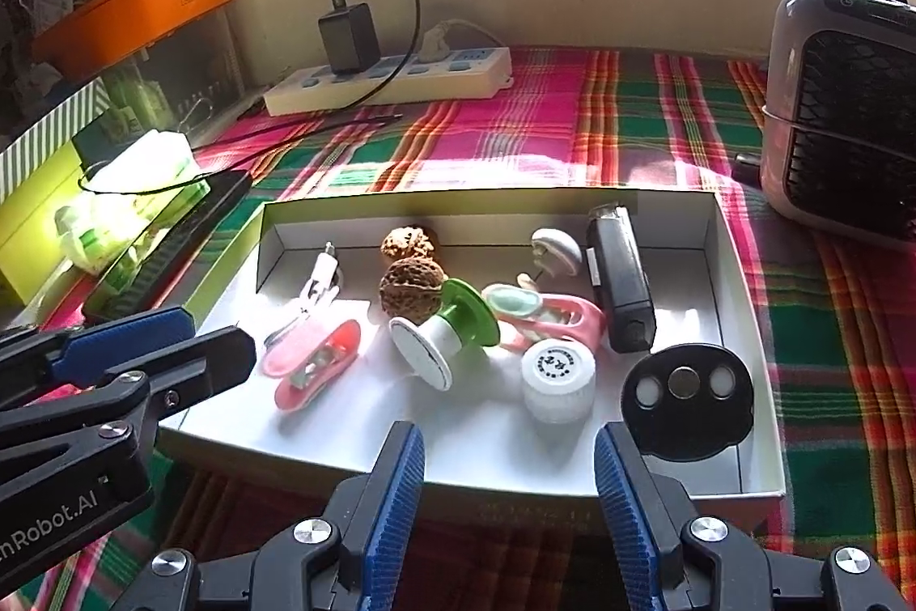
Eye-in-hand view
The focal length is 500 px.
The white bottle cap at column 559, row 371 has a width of 2.5 cm.
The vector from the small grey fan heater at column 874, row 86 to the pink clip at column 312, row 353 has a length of 27.6 cm.
